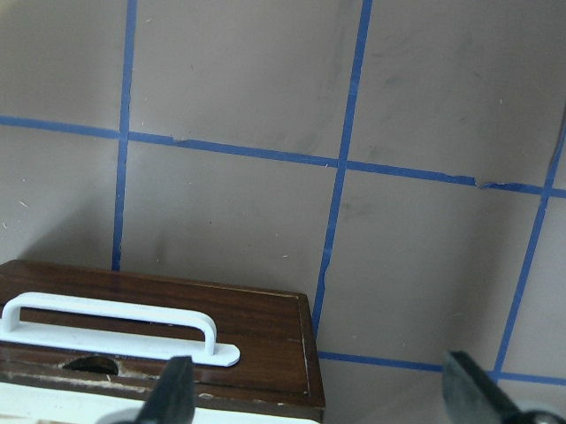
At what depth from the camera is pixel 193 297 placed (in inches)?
17.12

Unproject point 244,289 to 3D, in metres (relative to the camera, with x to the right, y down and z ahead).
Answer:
(-0.046, 0.087, 0.474)

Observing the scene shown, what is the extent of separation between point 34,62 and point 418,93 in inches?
16.17

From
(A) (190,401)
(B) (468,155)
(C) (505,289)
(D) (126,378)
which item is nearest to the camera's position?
(A) (190,401)

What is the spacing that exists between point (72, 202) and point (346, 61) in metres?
0.340

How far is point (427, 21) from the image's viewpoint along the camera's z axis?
42.7 centimetres

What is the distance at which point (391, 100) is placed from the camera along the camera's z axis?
44.3cm

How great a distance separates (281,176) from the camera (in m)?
0.459

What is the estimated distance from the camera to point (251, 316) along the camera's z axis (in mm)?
410

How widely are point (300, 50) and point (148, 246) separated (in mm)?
276

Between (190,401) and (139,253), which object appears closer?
(190,401)

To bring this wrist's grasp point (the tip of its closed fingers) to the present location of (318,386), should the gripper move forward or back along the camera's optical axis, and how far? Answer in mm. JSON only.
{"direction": "forward", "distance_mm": 154}

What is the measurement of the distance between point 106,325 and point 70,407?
10.1 centimetres

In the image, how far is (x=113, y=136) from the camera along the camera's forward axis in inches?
17.69

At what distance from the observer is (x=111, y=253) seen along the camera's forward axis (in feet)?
1.565

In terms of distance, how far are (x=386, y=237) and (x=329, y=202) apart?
0.078 m

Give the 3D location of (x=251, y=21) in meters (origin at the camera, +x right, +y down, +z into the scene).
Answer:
(-0.034, -0.200, 0.426)

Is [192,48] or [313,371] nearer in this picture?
[313,371]

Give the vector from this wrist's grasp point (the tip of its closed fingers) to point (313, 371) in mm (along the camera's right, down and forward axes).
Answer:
(12, 70, 172)

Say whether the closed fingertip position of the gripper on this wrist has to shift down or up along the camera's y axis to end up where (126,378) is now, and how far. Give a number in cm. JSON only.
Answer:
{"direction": "down", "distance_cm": 6.0}

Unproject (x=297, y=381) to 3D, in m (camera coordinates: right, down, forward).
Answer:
(0.010, 0.130, 0.318)

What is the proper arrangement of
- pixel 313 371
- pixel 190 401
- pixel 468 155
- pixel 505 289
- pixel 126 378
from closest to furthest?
pixel 190 401
pixel 126 378
pixel 313 371
pixel 468 155
pixel 505 289

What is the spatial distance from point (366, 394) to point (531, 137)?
1.185 feet

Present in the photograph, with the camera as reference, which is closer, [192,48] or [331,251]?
[192,48]

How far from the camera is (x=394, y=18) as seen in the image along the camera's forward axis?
0.426 metres

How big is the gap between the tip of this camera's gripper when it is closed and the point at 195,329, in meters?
0.234

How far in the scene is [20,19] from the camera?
0.424 metres
